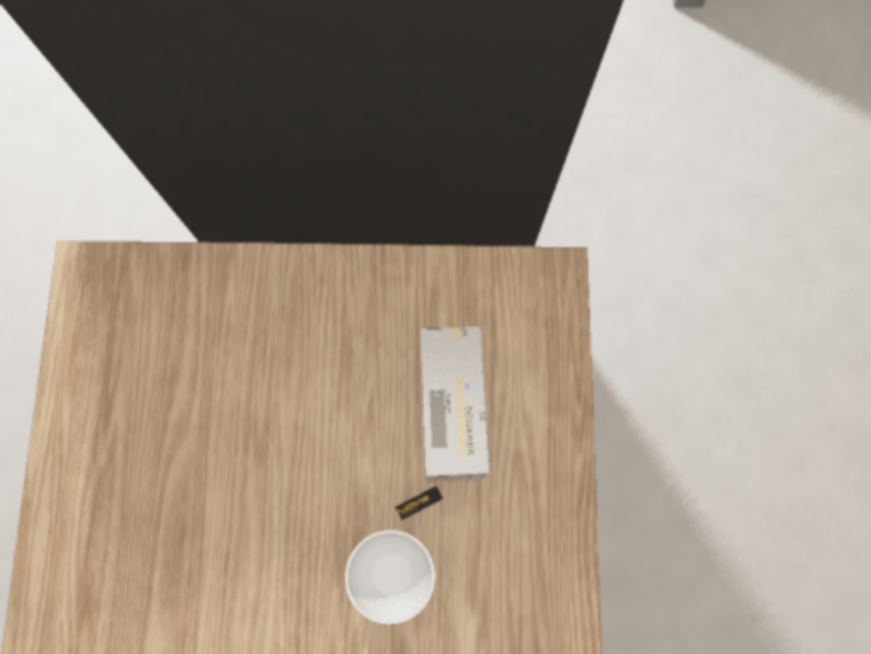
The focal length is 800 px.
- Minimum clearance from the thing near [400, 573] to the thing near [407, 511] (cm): 2
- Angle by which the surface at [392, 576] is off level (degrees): 0
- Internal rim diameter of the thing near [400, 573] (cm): 9
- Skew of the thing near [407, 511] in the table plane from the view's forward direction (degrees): 63
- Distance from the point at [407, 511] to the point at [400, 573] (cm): 7
